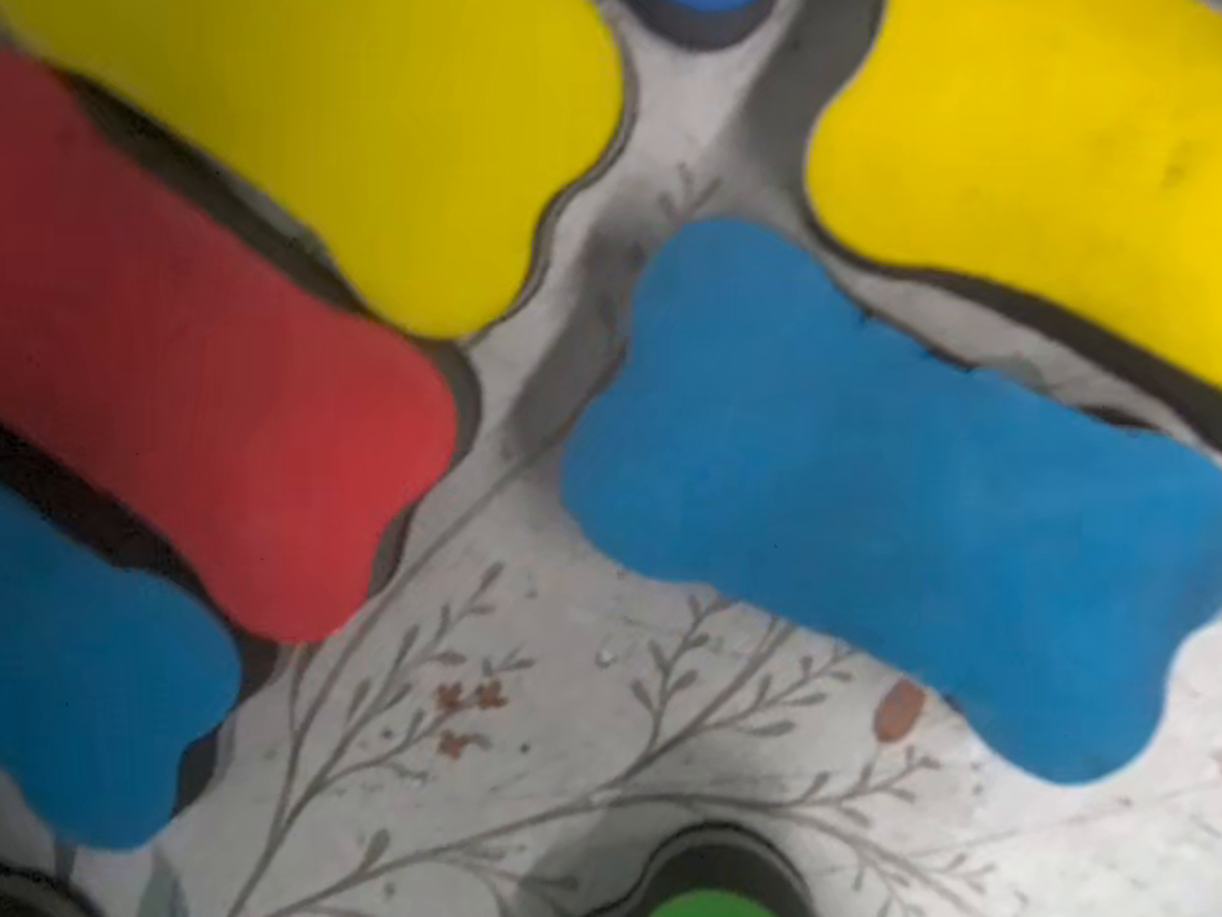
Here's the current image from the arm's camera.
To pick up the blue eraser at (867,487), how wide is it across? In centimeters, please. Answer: 3.0
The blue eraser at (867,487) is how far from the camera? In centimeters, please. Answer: 12.9
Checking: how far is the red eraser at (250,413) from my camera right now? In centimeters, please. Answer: 13.5
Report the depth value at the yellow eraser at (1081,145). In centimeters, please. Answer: 11.8
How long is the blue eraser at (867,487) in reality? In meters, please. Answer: 0.066
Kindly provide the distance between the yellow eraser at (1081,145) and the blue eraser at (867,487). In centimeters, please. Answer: 3.8
